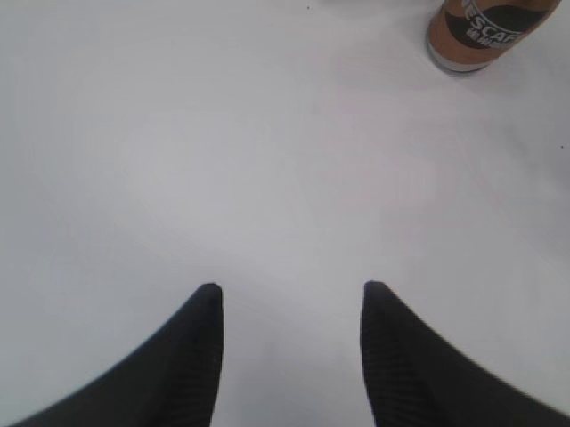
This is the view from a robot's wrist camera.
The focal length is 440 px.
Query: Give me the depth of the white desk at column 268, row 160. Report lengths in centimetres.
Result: It's roughly 31.5 centimetres from the lens.
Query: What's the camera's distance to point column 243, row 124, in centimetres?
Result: 31.7 centimetres or so.
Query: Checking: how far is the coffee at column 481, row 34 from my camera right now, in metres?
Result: That's 0.289 metres.
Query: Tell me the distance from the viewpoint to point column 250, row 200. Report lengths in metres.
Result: 0.309 metres from the camera.
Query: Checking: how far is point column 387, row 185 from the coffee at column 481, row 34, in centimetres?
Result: About 11.6 centimetres.
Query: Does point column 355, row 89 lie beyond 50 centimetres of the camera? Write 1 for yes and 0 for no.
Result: 0
